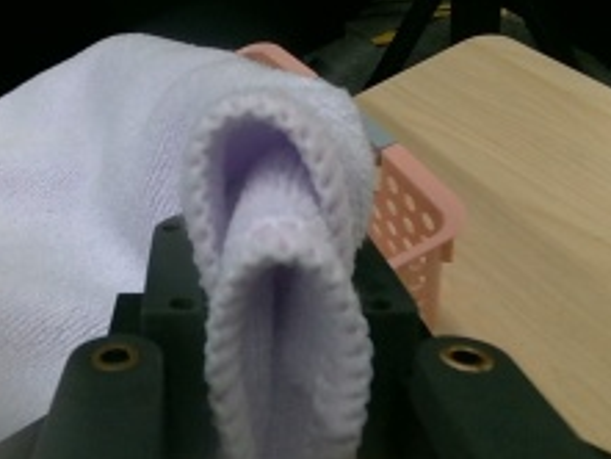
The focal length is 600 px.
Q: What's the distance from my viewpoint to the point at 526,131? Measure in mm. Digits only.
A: 429
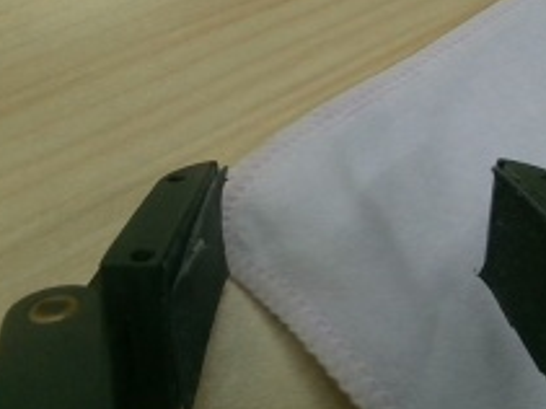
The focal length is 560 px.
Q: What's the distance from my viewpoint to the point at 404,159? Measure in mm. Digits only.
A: 116
